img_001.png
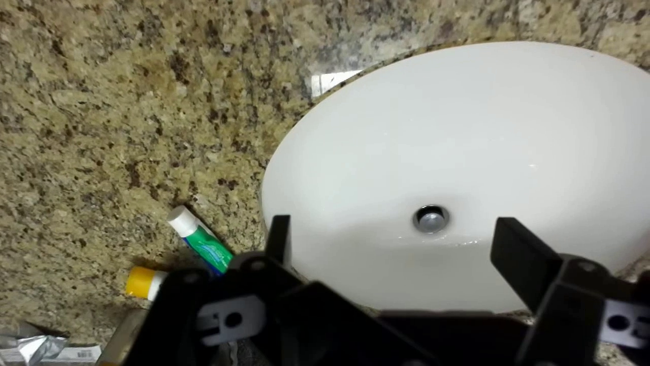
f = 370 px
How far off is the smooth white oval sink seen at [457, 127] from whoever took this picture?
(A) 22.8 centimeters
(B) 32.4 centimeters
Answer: (B) 32.4 centimeters
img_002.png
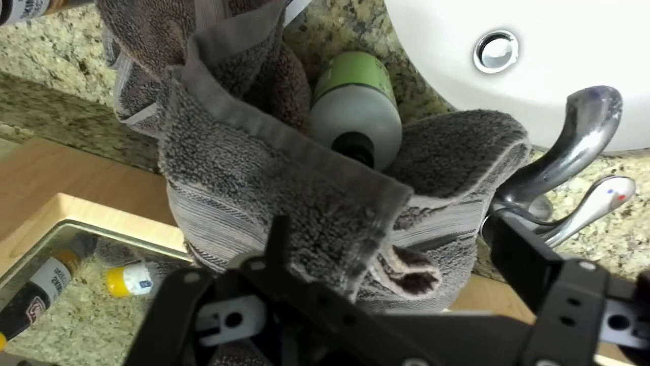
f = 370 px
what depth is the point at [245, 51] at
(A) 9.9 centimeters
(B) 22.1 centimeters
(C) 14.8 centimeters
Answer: (B) 22.1 centimeters
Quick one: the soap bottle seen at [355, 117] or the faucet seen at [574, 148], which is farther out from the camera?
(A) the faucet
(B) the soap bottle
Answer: (A) the faucet
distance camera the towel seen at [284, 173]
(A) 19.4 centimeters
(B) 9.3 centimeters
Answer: (A) 19.4 centimeters
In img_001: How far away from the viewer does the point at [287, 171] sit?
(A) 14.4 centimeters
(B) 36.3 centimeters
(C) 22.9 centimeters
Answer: (B) 36.3 centimeters
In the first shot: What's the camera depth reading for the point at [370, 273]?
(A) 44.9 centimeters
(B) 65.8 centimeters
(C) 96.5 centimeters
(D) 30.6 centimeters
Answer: (A) 44.9 centimeters
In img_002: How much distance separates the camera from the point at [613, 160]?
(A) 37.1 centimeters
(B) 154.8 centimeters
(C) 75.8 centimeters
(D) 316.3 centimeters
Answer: (A) 37.1 centimeters
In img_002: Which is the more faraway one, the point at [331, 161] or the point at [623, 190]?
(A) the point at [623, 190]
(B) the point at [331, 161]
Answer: (A) the point at [623, 190]
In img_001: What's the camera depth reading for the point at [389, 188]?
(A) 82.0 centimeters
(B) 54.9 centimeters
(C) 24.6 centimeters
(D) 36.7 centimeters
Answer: (D) 36.7 centimeters
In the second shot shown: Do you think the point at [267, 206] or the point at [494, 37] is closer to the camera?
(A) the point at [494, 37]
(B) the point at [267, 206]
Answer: (B) the point at [267, 206]
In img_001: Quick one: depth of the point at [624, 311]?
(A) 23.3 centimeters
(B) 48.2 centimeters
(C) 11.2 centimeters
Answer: (C) 11.2 centimeters
